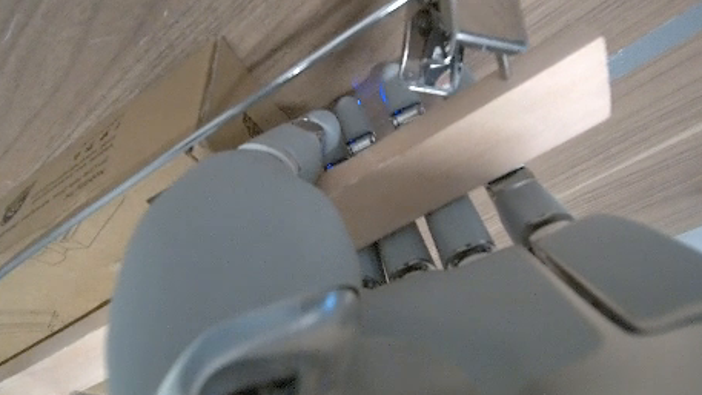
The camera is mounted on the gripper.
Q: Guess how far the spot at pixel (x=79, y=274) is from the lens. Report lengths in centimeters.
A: around 13.8 cm
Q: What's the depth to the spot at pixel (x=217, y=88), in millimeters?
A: around 121 mm
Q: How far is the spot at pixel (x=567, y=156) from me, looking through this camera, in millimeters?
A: around 241 mm
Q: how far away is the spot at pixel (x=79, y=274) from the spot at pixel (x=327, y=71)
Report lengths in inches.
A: around 5.3 in
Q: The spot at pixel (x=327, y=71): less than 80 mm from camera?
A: no
